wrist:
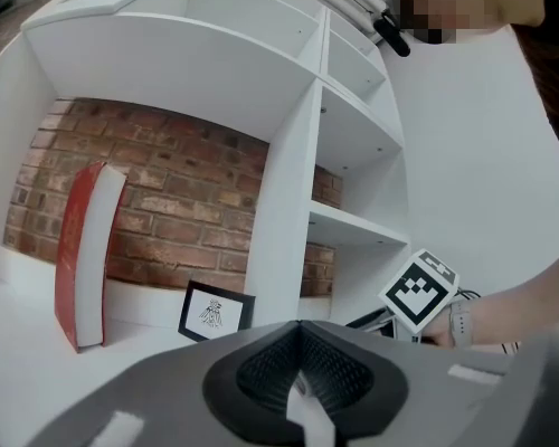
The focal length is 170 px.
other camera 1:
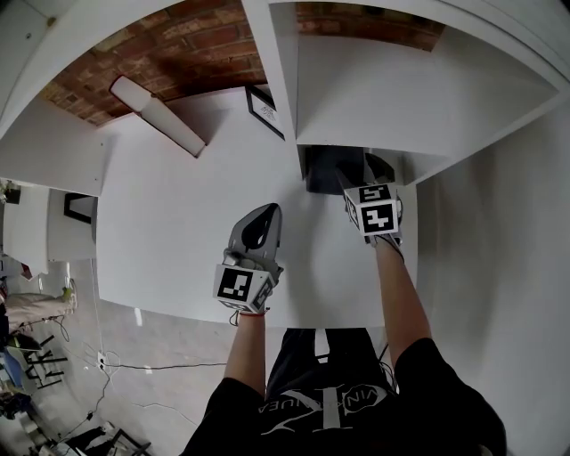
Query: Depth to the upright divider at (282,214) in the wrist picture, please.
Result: About 0.253 meters.
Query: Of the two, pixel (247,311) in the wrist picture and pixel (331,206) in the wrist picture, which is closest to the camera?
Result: Pixel (247,311) in the wrist picture.
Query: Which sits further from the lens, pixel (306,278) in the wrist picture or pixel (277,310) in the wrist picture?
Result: Pixel (306,278) in the wrist picture.
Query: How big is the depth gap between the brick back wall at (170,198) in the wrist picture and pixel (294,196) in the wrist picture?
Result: About 0.193 meters.
